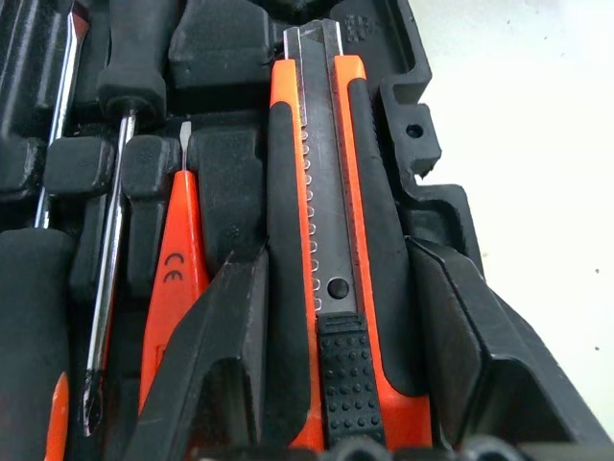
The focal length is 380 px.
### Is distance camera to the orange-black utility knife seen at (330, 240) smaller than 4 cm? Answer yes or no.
no

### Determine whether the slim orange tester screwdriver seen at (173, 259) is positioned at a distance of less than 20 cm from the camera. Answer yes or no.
yes

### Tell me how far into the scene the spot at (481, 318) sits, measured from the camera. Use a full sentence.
The image puts the spot at (481, 318) at a depth of 6.3 cm.

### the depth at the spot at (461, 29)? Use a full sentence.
From the viewpoint of this photo, the spot at (461, 29) is 15.0 cm away.

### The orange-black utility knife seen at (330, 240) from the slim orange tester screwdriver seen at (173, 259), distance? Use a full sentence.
Measured in 3D, the distance from the orange-black utility knife seen at (330, 240) to the slim orange tester screwdriver seen at (173, 259) is 3.9 cm.

